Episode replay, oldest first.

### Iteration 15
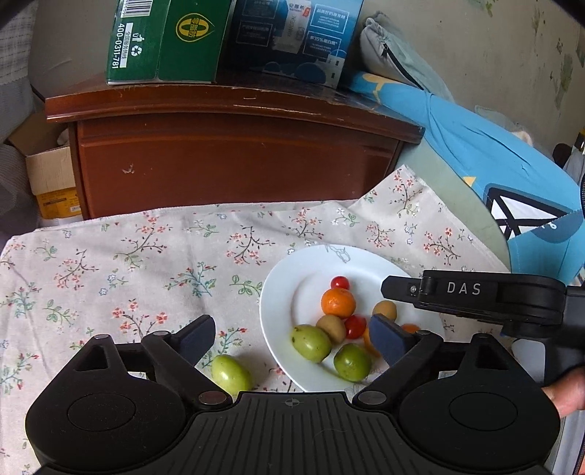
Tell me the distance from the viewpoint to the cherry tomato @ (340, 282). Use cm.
28.2 cm
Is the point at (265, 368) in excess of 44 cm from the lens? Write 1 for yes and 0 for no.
0

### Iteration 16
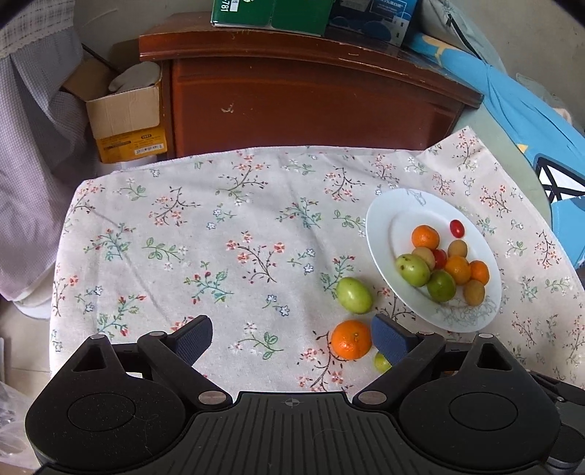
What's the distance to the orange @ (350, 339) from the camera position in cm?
19.6 cm

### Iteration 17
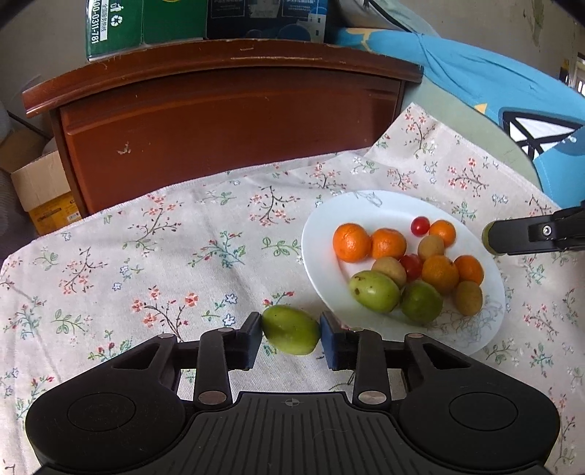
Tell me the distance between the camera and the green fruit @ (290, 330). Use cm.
13.8 cm
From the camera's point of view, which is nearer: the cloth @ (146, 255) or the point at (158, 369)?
the point at (158, 369)
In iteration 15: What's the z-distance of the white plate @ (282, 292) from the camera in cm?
26.3 cm
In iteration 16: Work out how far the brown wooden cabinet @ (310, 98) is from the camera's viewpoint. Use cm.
29.2 cm
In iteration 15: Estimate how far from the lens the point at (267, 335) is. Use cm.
22.0 cm
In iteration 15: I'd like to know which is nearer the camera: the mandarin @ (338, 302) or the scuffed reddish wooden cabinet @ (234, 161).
the mandarin
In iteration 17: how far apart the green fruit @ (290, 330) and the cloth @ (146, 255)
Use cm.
15.5 cm
